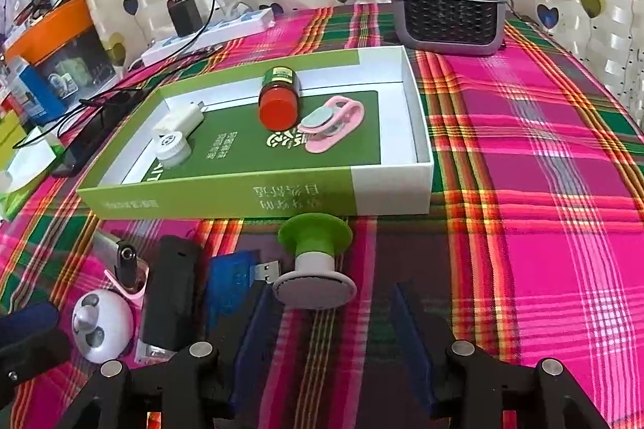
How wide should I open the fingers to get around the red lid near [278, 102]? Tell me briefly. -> Around 2.7cm across.
